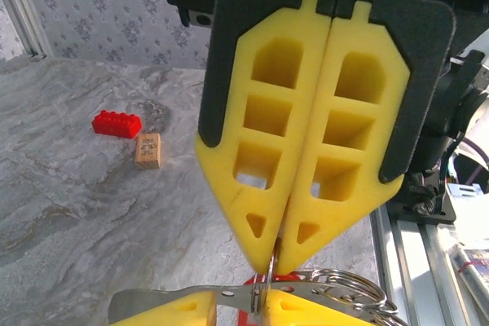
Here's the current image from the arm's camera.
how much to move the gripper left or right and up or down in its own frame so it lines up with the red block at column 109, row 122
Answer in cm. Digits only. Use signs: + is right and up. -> (-18.3, -4.2)
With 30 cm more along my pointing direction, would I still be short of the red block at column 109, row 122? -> Yes
